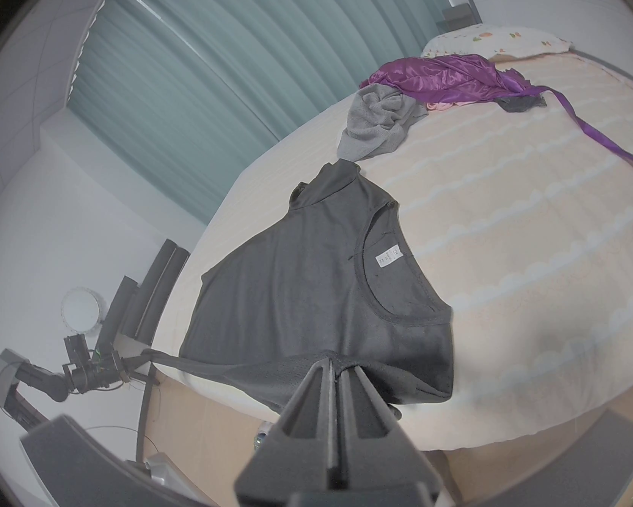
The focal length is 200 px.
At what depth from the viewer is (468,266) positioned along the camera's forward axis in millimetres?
163

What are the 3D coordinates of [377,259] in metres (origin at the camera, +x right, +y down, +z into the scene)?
(0.077, 0.008, 0.241)

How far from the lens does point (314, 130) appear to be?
82.2 cm

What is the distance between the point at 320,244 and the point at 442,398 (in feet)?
0.86

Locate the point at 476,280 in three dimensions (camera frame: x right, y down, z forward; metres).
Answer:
(0.151, 0.025, 0.150)

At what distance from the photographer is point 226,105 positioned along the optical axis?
4.355 ft

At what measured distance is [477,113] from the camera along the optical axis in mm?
264

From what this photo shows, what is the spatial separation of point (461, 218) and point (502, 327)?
0.428 feet

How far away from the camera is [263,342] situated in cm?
27.4

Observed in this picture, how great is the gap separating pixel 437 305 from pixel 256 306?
0.28m

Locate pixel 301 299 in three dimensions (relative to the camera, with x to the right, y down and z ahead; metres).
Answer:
(-0.022, 0.066, 0.277)

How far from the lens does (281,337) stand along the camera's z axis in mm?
257

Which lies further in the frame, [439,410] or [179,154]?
[179,154]

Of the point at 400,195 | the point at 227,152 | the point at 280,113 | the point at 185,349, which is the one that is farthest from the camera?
the point at 227,152

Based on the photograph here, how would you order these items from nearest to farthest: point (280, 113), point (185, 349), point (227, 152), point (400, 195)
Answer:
point (400, 195), point (185, 349), point (280, 113), point (227, 152)

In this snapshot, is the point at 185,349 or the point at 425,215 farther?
the point at 185,349

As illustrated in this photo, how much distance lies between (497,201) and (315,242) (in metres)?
0.27

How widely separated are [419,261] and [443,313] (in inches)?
2.65

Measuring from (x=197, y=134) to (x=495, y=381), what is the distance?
2273mm

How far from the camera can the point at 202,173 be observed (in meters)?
1.90

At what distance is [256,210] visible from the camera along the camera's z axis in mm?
633

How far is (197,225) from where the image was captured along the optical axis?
249.2cm

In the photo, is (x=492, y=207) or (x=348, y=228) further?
(x=348, y=228)
